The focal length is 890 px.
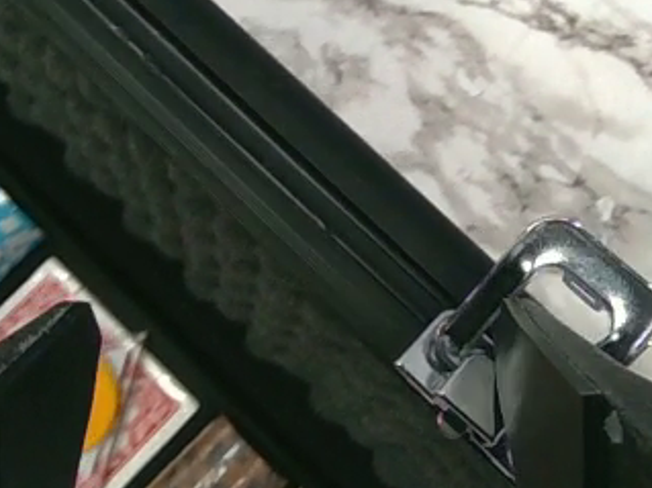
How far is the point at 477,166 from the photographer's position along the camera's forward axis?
16.23 inches

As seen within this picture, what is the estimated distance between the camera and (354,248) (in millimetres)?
158

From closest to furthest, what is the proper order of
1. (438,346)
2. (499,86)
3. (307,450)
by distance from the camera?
(438,346)
(307,450)
(499,86)

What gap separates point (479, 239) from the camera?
1.331ft

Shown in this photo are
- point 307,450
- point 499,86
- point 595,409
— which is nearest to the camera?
point 595,409

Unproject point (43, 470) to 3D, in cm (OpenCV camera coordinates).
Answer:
(-3.7, 3.0, 11.7)

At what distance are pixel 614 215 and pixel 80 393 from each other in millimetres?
324

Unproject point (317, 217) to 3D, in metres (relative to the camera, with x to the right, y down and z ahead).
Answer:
(-0.001, -0.005, 0.159)

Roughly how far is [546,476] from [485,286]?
4.7 centimetres

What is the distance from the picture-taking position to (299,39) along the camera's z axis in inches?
16.62

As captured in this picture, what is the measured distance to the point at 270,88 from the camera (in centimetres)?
16.4

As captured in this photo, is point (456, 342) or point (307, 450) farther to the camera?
point (307, 450)

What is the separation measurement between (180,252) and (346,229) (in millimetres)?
194

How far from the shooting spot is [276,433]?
1.154 feet

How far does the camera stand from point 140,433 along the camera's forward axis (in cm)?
36.7

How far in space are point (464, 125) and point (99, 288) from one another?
7.16 inches

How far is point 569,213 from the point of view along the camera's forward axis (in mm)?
409

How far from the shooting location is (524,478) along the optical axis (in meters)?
0.123

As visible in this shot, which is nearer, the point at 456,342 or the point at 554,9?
the point at 456,342

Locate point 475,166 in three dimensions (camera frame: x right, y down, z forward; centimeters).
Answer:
(6.9, -3.6, 41.2)

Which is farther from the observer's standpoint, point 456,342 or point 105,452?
point 105,452

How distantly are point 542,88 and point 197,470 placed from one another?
0.766 ft
